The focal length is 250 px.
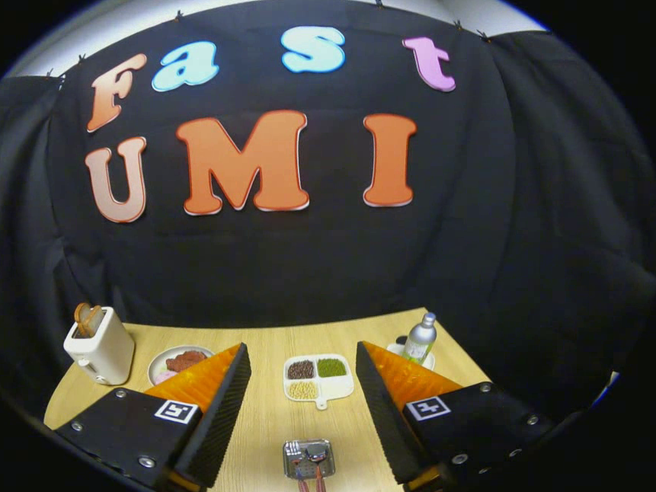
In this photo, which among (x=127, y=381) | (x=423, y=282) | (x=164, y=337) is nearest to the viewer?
(x=127, y=381)

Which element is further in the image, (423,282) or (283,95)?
(423,282)

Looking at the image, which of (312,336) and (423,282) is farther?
(423,282)

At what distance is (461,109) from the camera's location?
0.59 meters

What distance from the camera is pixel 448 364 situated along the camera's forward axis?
1.660 feet

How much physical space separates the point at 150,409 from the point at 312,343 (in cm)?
61.8

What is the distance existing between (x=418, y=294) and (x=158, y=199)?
0.93 meters

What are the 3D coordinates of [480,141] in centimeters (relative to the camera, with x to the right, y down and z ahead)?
(50.2, -38.1, 62.8)

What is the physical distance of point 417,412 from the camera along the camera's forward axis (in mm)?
64

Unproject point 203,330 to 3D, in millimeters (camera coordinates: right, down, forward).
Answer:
(-375, 299, 658)

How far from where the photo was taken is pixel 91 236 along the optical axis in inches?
25.20

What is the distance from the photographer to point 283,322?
2.704ft

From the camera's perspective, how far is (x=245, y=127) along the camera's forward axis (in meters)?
0.57

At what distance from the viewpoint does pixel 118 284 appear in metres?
0.72

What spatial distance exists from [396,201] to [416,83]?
428mm

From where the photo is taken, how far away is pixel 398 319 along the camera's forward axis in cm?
72.8

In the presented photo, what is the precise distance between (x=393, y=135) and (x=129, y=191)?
82.5 cm
